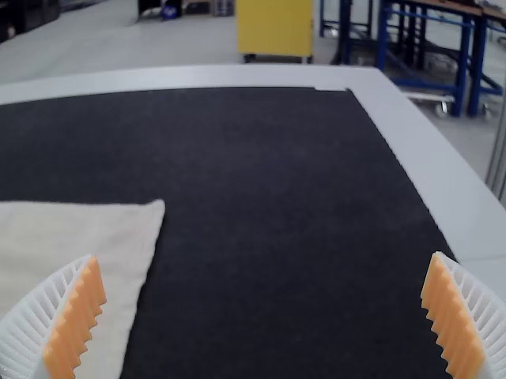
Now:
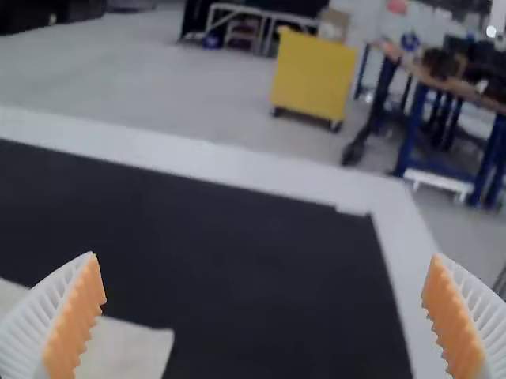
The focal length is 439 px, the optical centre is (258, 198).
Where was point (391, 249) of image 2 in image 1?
[378, 111]
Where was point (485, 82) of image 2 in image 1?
out of view
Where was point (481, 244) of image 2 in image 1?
[474, 145]
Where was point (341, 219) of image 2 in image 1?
[321, 95]
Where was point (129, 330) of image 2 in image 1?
[117, 210]
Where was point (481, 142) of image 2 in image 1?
[453, 53]
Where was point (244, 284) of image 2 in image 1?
[232, 152]
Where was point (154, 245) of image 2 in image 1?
[135, 141]
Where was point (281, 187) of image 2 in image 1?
[255, 82]
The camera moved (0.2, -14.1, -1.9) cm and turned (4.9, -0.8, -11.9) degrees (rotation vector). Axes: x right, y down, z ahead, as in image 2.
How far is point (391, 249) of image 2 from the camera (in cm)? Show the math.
In image 1: (378, 111)
Lens distortion: too large to triangulate
Estimated depth: about 78.9 cm
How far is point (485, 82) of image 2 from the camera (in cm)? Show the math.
In image 1: out of view, so can't triangulate
Estimated depth: about 284.2 cm
